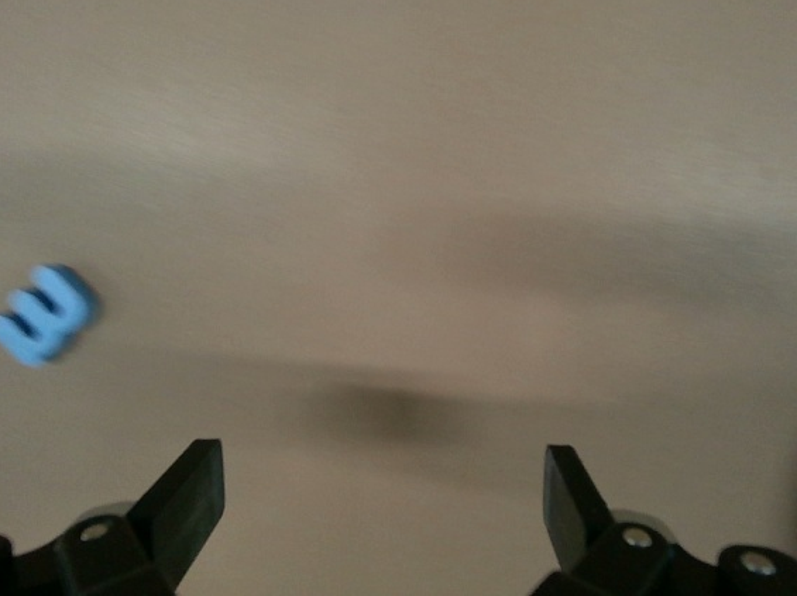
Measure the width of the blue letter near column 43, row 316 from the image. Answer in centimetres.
The estimated width of the blue letter near column 43, row 316 is 2.6 centimetres.
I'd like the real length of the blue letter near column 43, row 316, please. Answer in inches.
End to end, the blue letter near column 43, row 316 spans about 1.5 inches.
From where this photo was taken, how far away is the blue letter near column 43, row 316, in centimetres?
The distance from the camera to the blue letter near column 43, row 316 is 20.6 centimetres.
